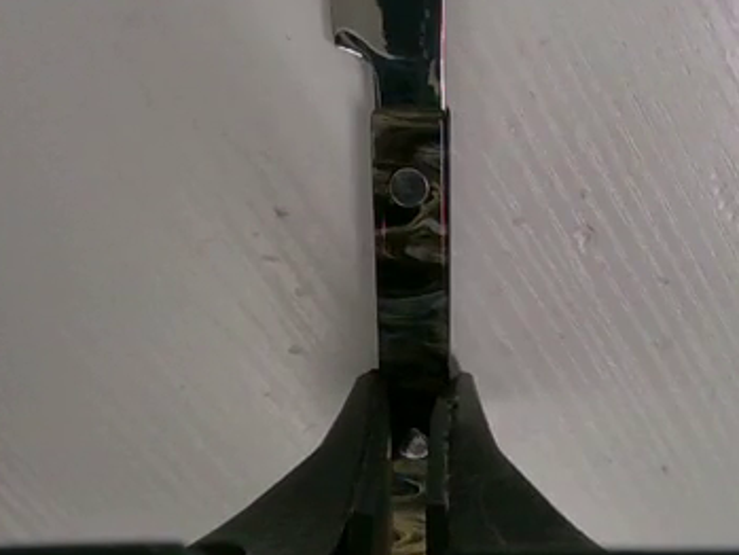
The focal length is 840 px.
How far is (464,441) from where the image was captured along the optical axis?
0.350 feet

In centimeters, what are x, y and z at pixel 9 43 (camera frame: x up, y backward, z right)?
(3.7, -13.7, -5.6)

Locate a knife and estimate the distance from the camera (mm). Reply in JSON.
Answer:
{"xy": [409, 223], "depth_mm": 135}

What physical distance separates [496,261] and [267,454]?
0.06 m

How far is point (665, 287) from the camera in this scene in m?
0.14

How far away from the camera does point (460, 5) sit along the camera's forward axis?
12.7 centimetres

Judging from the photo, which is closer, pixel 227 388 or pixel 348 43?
pixel 348 43

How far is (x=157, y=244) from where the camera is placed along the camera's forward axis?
0.15m

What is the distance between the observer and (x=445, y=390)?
0.14 m

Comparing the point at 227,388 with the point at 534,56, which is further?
the point at 227,388

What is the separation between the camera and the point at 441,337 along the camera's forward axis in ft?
0.46

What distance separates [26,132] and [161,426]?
5.7cm

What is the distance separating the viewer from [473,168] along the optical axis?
13.6cm

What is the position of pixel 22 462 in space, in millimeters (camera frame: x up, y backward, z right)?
(-35, -166, -66)

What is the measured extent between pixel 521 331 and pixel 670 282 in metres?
0.03

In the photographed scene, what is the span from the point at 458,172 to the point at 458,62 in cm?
1.8

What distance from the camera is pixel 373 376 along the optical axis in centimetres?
14.1
